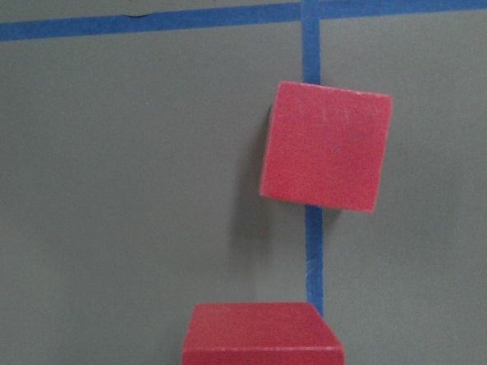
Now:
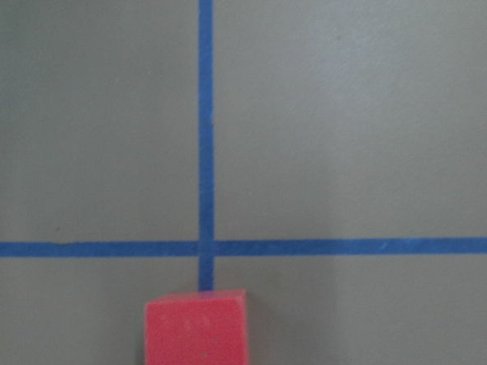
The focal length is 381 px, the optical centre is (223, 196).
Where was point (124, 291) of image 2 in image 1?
[216, 65]
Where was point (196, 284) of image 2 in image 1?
[300, 52]
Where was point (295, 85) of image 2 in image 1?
out of view
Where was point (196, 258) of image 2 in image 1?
[299, 23]
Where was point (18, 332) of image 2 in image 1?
[100, 119]
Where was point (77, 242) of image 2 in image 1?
[155, 12]
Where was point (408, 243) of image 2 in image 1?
out of view
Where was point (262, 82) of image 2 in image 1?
out of view
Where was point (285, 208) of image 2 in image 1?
out of view
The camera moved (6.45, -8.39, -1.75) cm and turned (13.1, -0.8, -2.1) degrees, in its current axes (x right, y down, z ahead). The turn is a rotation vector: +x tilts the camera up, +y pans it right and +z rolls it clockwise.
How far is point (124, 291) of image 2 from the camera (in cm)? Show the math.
Same point in image 1: (216, 65)
Lens distortion: small
Corrected for the turn = (216, 65) rotated by (-13.1, 0.8, 2.1) degrees = (225, 157)
Shift in y = 157 - 291 = -134 px
Pixels from centre = 157 - 196 = -39 px
Depth = (focal length * move down - pixels from centre * move ahead) / shift = (381 * (-8.39) - (-39) * (-1.75)) / (-134) = (-3196.59 - 68.25) / (-134) = -3264.84 / (-134) = 24.4 cm
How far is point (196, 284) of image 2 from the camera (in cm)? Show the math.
Same point in image 1: (300, 52)
Lens distortion: small
Corrected for the turn = (300, 52) rotated by (-13.1, 0.8, 2.1) degrees = (305, 148)
Shift in y = 148 - 284 = -136 px
Pixels from centre = 148 - 196 = -48 px
Depth = (focal length * move down - pixels from centre * move ahead) / shift = (381 * (-8.39) - (-48) * (-1.75)) / (-136) = (-3196.59 - 84) / (-136) = -3280.59 / (-136) = 24.1 cm
